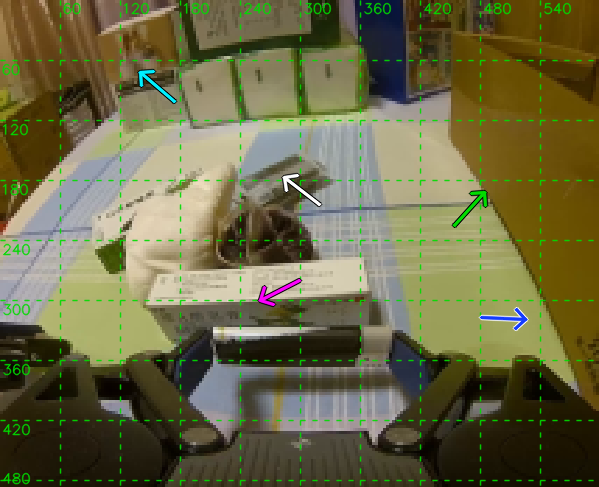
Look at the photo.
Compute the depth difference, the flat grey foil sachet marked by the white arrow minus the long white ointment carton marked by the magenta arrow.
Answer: 11.8 cm
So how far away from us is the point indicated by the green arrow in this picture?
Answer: 28.6 cm
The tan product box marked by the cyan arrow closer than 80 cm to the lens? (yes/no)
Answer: yes
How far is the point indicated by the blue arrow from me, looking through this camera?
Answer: 18.4 cm
